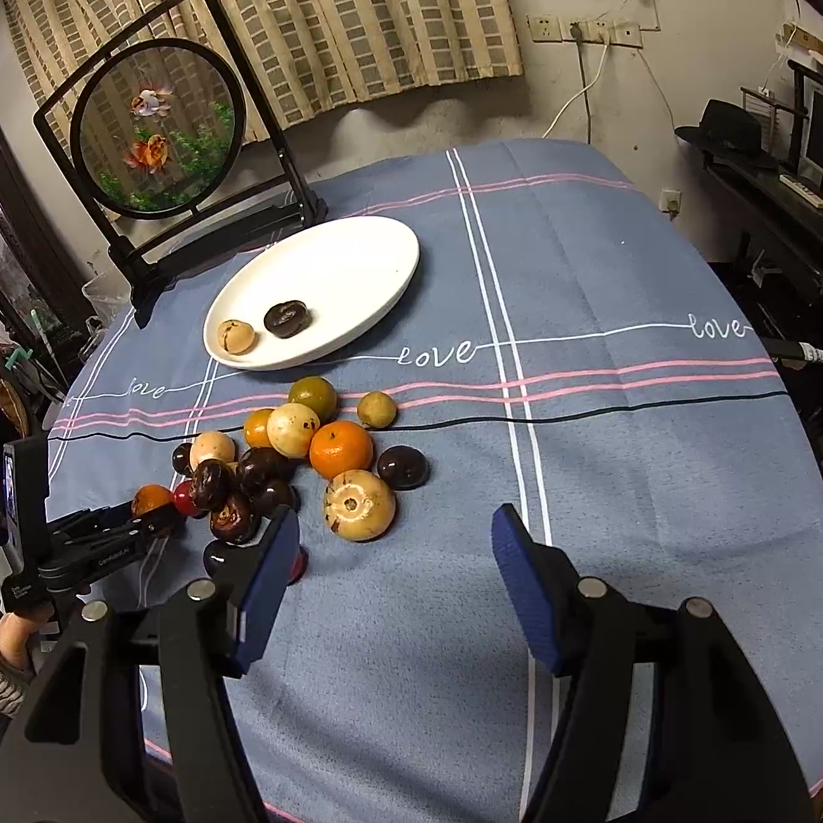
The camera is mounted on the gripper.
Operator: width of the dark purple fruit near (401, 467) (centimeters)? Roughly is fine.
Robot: 3
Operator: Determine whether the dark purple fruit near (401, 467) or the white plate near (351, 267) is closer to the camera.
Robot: dark purple fruit
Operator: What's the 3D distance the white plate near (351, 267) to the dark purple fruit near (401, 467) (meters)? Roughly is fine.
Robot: 0.28
